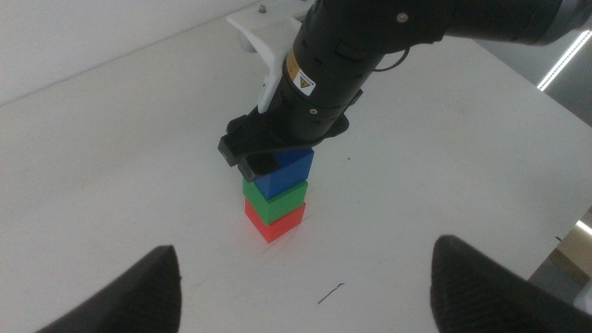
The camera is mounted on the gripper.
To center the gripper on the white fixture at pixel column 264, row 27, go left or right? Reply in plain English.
Relative to the gripper, the white fixture at pixel column 264, row 27 is on the left.
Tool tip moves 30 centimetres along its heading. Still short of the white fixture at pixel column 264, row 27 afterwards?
no
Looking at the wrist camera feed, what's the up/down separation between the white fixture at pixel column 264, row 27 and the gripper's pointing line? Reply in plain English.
In the wrist camera image, the vertical offset of the white fixture at pixel column 264, row 27 from the gripper's pointing line is 5.8 centimetres up.
